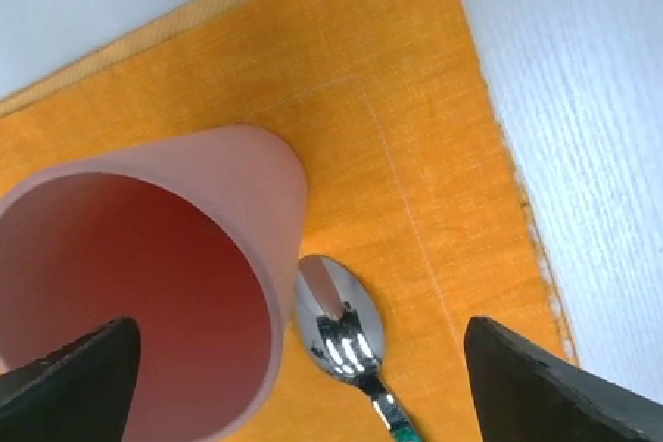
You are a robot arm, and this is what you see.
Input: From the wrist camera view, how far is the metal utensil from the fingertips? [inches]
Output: 5.0 inches
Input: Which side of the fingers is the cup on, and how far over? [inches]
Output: 2.2 inches to the left
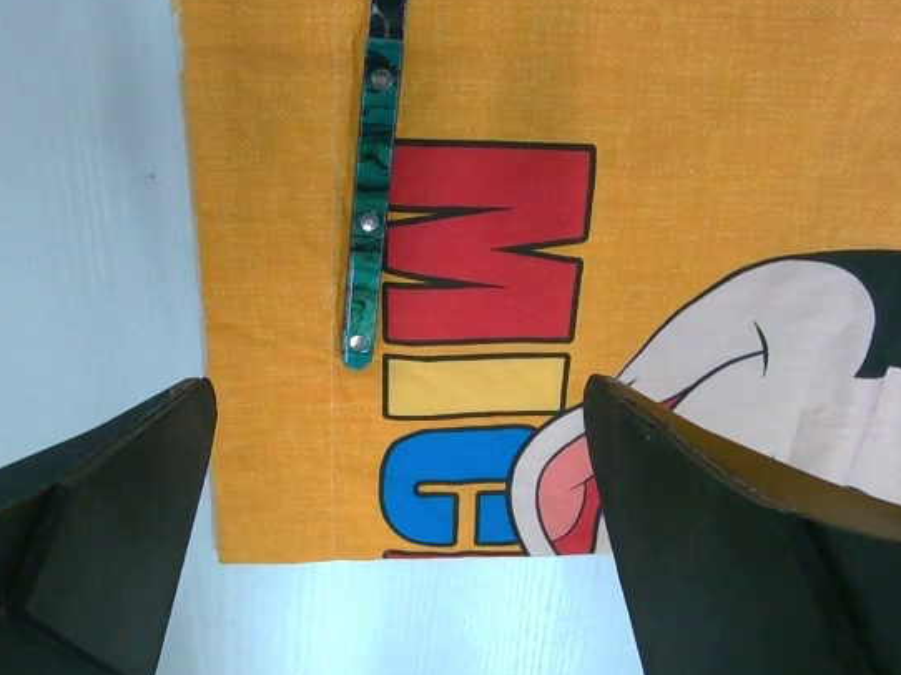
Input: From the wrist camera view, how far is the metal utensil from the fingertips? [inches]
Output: 3.4 inches
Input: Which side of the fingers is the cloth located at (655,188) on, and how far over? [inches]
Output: 3.6 inches to the right
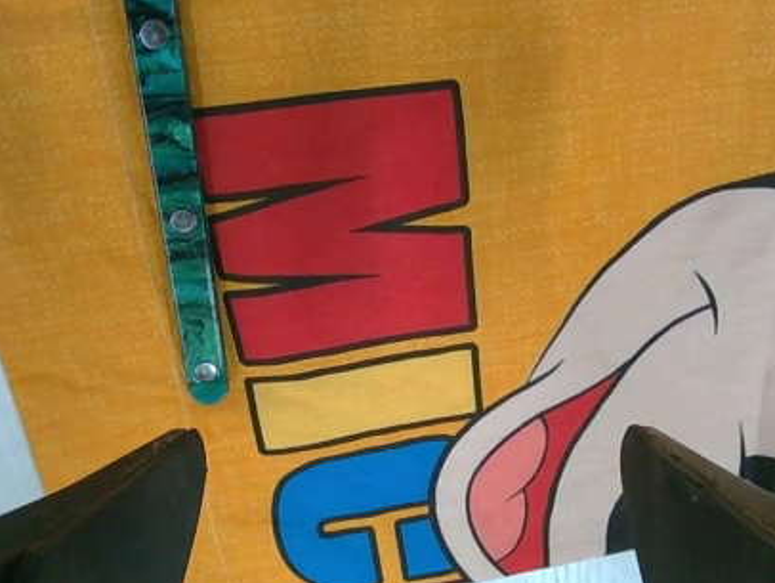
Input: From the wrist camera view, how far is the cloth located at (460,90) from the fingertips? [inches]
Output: 4.1 inches
